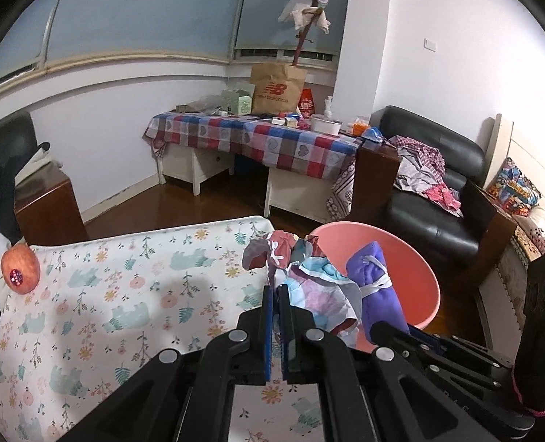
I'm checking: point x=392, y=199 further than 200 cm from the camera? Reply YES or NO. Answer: NO
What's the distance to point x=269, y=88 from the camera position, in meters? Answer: 1.226
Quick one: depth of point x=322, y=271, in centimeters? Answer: 14.5
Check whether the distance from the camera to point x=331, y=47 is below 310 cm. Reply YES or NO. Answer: YES
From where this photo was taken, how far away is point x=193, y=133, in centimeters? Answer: 119.3
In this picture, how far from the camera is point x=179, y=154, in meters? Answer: 1.352
